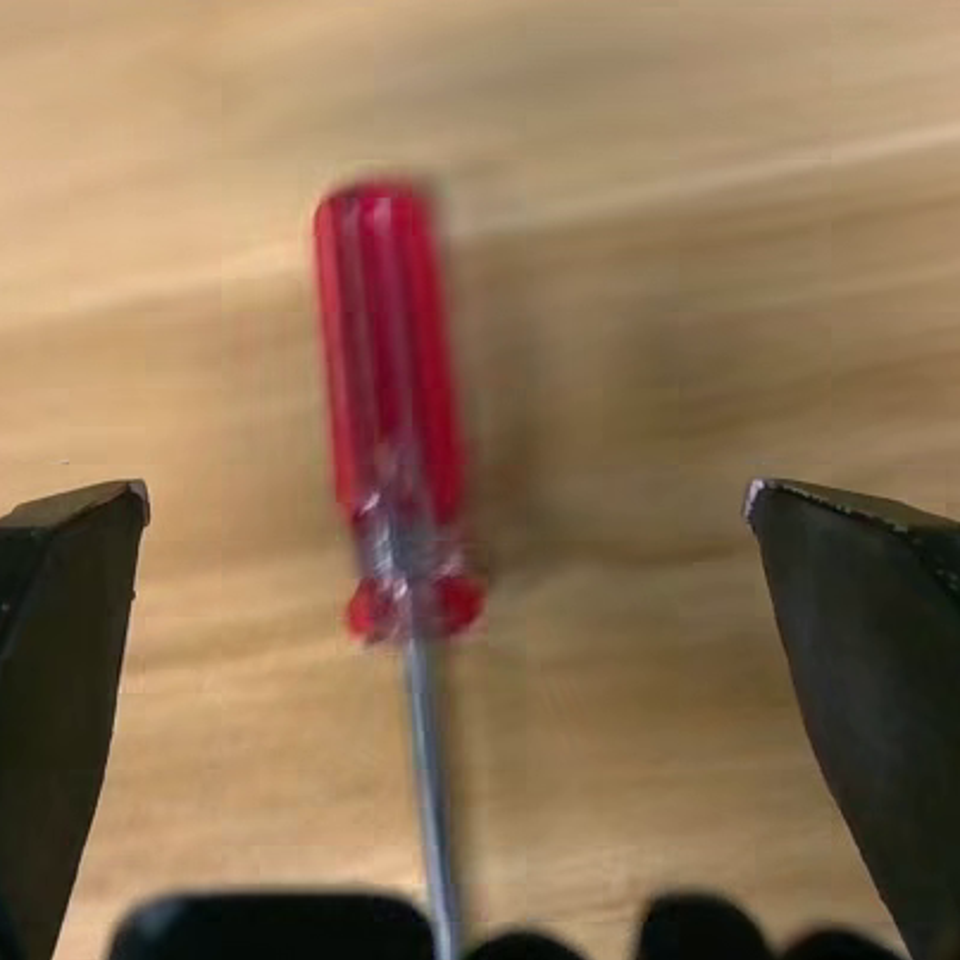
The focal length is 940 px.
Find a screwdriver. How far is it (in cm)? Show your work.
Position in the image: (399, 449)
Edges: (359, 583), (470, 572)
Apparent span = sqrt((470 - 359)**2 + (583 - 572)**2) = 112 px
Physical span ~ 1.9 cm
Distance from the camera = focal length * physical span / apparent span = 940 * 1.9 / 112 = 15.9 cm
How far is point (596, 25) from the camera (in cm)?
19.3
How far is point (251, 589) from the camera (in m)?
0.167
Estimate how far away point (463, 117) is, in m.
0.190
